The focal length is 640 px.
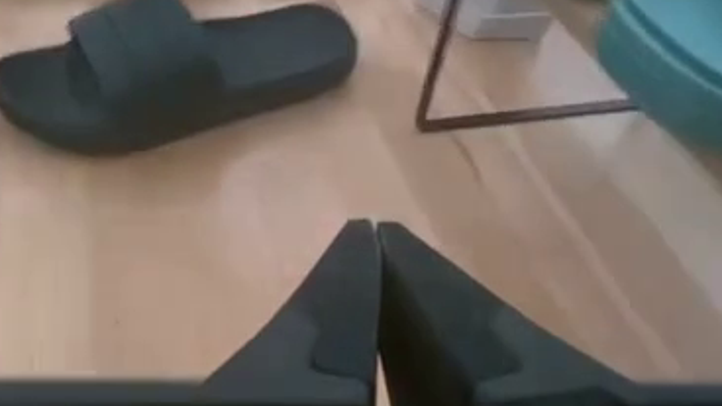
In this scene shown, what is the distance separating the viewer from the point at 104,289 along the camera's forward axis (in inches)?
12.25

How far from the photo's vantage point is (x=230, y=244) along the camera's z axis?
1.128 feet

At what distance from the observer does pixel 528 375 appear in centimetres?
6.3

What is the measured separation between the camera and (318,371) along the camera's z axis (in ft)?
0.201

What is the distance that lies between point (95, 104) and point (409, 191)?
0.631 feet

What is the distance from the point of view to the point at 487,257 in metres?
0.370

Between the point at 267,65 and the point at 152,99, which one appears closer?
the point at 152,99

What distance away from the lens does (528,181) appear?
0.420m

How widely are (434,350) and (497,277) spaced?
0.297 m

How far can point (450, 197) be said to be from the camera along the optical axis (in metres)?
0.397

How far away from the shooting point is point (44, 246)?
1.053 feet

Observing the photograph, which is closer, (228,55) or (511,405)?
(511,405)

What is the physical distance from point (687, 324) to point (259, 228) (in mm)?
238

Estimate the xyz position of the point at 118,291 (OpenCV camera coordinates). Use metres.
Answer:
(-0.120, 0.043, 0.312)

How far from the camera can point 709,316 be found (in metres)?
0.369

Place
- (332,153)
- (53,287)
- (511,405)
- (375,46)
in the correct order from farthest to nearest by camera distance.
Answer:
(375,46)
(332,153)
(53,287)
(511,405)

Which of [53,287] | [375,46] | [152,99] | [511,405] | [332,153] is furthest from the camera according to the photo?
[375,46]

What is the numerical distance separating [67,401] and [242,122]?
1.265 feet

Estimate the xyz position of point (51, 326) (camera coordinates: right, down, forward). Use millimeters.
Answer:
(-144, 58, 292)

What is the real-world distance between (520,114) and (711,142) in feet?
0.855

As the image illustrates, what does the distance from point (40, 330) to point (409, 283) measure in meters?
0.262

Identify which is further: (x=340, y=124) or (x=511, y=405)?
(x=340, y=124)

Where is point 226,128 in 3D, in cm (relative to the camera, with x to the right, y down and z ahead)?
(-8.6, -4.8, 40.3)
